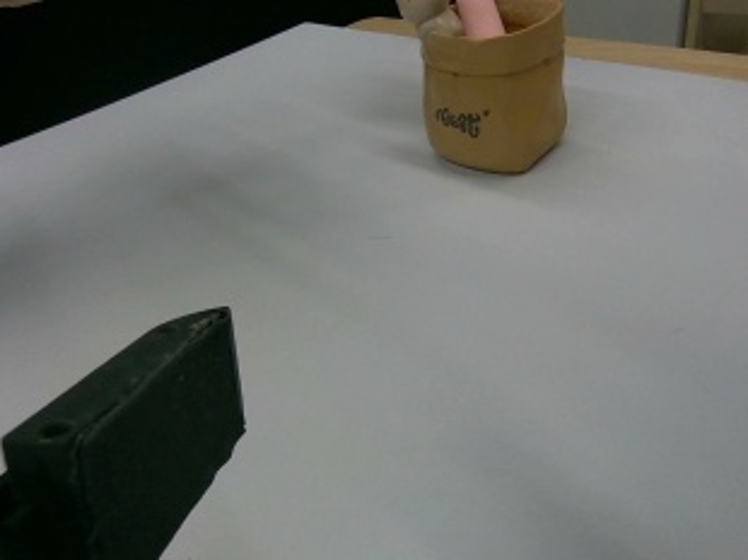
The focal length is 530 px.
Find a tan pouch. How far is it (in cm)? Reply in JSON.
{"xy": [493, 78], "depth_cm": 26.6}
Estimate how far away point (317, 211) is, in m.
0.308
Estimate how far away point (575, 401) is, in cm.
18.1
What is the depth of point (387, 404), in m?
0.194
